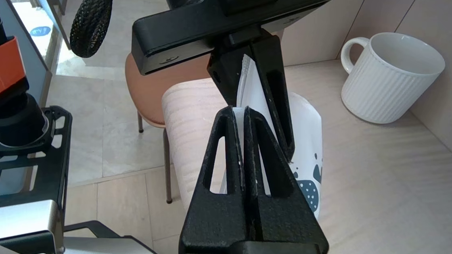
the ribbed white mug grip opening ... 0.12 meters
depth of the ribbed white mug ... 0.30 meters
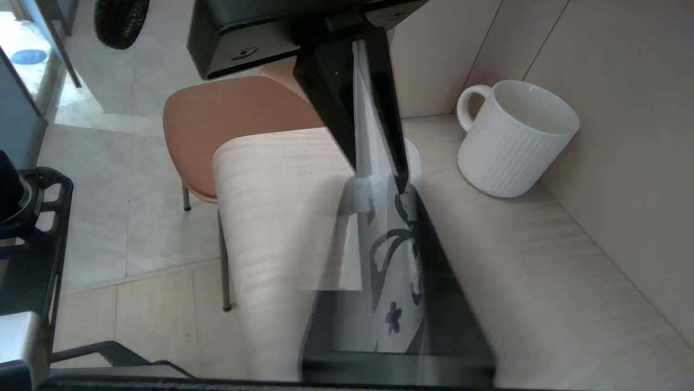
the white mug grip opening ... 0.12 meters
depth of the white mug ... 0.32 meters
